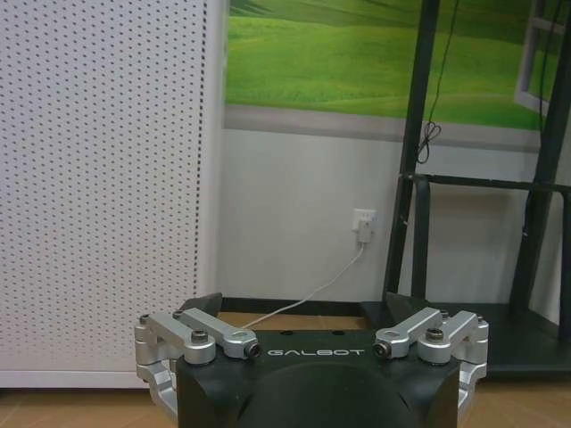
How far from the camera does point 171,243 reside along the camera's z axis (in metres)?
0.759

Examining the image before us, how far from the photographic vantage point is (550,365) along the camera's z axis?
39.85 inches

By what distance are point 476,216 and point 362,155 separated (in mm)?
524

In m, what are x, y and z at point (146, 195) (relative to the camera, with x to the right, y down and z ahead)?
(-0.295, -0.050, 0.736)

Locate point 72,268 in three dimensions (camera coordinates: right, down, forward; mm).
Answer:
(-462, 107, 749)

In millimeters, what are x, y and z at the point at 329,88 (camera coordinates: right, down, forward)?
(150, -460, 1231)

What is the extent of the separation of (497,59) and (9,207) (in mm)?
1543

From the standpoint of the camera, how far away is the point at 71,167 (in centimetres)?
71.1

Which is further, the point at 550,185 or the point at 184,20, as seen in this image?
the point at 550,185

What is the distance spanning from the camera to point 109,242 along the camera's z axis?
0.746 meters

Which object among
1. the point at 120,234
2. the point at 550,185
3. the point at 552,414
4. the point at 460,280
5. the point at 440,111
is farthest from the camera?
the point at 460,280

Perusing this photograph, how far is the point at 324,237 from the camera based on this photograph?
1.340 meters

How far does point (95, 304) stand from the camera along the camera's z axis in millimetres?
769

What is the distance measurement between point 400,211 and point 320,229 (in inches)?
11.82

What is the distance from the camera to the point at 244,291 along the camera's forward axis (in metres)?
1.358

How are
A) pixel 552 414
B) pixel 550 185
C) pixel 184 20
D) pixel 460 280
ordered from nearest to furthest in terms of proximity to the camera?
1. pixel 184 20
2. pixel 552 414
3. pixel 550 185
4. pixel 460 280

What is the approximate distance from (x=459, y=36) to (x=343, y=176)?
25.21 inches

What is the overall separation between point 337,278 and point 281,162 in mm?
501

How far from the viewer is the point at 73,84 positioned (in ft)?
2.237

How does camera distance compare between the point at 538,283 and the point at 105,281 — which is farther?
the point at 538,283

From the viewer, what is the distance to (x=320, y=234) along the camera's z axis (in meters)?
1.336

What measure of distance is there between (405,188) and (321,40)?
0.583 metres

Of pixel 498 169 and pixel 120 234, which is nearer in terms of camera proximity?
pixel 120 234
